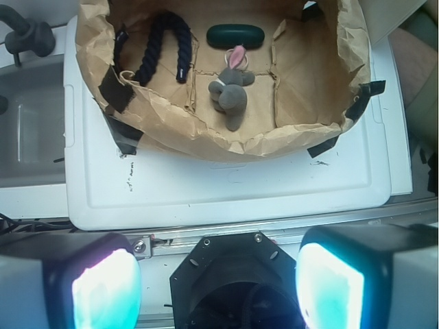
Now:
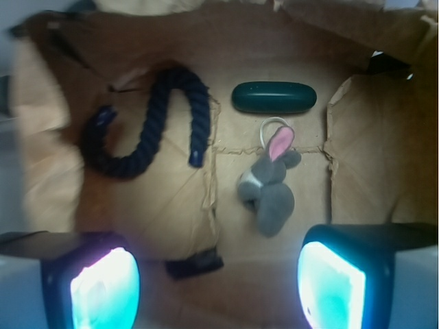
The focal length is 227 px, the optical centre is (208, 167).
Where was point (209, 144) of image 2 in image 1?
[191, 67]
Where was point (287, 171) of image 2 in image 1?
[246, 86]
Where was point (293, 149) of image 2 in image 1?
[249, 71]
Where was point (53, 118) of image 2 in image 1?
[103, 9]
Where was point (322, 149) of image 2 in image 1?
[270, 71]
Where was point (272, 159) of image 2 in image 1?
[231, 67]
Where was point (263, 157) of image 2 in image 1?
[226, 68]
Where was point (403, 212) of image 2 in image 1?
[327, 113]
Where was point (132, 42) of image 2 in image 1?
out of view
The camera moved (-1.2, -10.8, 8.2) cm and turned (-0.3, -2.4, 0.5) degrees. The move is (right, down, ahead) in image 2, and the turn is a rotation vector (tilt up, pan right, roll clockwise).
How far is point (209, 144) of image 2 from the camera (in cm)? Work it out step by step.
In image 1: (191, 67)
Lens distortion: small
Corrected for the turn = (191, 67) rotated by (0.3, 2.4, -0.5) degrees = (200, 66)
Shift in y = 66 - 144 = -78 px
Pixels from centre = 66 - 167 = -101 px
Depth = (focal length · move down - pixels from centre · move ahead) / shift = (227 · (-10.8) - (-101) · 8.2) / (-78) = (-2451.6 - (-828.2)) / (-78) = -1623.4 / (-78) = 20.8 cm
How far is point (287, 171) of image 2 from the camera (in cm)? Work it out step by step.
In image 1: (246, 86)
Lens distortion: small
Corrected for the turn = (246, 86) rotated by (0.3, 2.4, -0.5) degrees = (255, 84)
Shift in y = 84 - 171 = -87 px
Pixels from centre = 84 - 167 = -83 px
Depth = (focal length · move down - pixels from centre · move ahead) / shift = (227 · (-10.8) - (-83) · 8.2) / (-87) = (-2451.6 - (-680.6)) / (-87) = -1771 / (-87) = 20.4 cm
